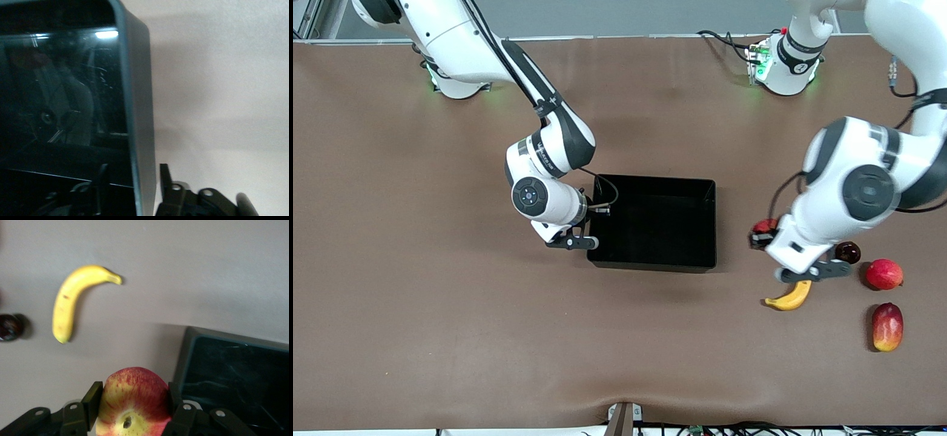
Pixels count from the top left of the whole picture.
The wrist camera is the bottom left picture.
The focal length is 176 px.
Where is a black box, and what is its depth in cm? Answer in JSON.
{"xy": [212, 355], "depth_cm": 39.2}
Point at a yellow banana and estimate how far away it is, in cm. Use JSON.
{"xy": [72, 301], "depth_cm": 34.4}
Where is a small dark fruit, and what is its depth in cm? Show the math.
Location: (9, 328)
Endpoints: (11, 315), (11, 340)
Apparent span = 340 − 315 = 25 px
Physical span ≈ 5.2 cm
Depth = focal length × physical span ÷ apparent span = 176 × 5.2 ÷ 25 = 36.6 cm
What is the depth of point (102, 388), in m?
0.15
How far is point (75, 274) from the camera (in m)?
0.33
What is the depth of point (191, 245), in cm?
33.9
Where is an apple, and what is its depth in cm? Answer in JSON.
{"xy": [132, 402], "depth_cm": 13.3}
